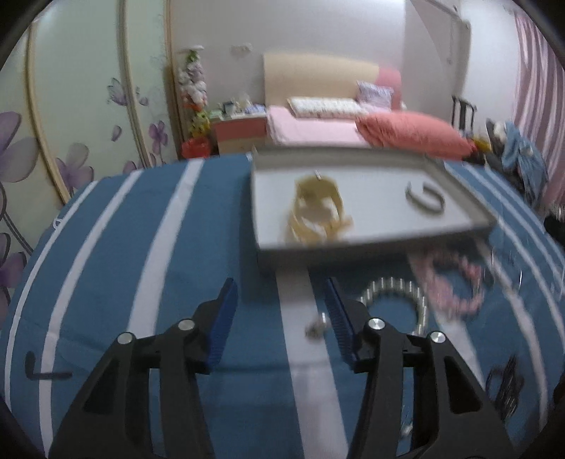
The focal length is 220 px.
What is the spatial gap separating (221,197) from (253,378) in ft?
0.70

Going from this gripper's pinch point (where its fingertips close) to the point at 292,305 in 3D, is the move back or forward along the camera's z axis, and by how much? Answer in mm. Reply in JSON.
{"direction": "forward", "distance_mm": 31}

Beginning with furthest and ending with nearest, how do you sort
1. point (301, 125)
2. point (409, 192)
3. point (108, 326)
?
point (301, 125), point (409, 192), point (108, 326)

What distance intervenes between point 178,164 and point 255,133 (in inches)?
61.07

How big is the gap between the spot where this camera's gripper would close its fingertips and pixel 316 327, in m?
0.05

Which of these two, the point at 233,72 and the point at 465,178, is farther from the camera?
the point at 233,72

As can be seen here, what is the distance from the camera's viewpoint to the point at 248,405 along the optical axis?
0.341 feet

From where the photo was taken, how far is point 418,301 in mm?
152

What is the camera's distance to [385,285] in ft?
0.55

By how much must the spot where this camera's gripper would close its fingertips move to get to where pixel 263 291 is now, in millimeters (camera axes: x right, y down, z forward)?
(-15, 14, 41)

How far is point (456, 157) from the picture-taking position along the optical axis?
3.371 feet

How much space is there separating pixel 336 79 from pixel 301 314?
87.44 inches

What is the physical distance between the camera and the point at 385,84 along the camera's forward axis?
1705 mm

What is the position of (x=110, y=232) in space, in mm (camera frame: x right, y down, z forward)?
(-226, 3, 221)

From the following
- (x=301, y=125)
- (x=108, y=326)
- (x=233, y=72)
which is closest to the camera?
(x=108, y=326)

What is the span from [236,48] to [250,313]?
2190 millimetres

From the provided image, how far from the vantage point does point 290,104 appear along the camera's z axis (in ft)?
5.54

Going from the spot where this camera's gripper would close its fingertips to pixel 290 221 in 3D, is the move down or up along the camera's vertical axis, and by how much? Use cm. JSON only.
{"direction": "up", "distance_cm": 4.4}

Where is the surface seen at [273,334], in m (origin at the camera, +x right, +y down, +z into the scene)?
(-0.006, 0.075, 0.143)

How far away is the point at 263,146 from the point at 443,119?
3113 mm

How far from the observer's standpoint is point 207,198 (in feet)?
0.88

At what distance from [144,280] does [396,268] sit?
0.785 ft

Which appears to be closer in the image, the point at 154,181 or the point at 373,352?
the point at 373,352

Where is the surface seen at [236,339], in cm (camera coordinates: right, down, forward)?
(-3.3, 7.8, 14.0)

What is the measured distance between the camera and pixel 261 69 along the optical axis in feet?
5.32

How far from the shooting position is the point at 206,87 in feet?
5.41

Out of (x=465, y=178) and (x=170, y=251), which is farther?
(x=465, y=178)
